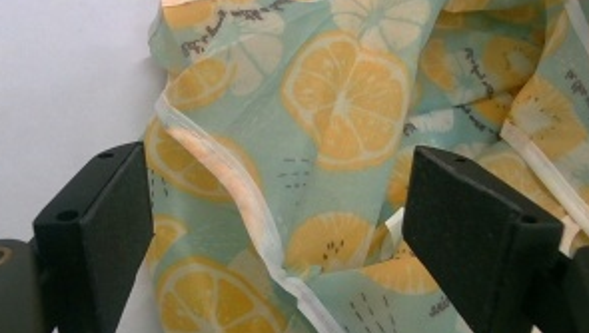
Depth of the spot at [418, 230] from the viewer (millimeters)?
Depth: 106 mm.
Depth of the spot at [398, 174] from the viewer (millimeters)?
Depth: 184 mm.
Depth of the spot at [176, 4] from the viewer (millimeters)?
Depth: 156 mm.
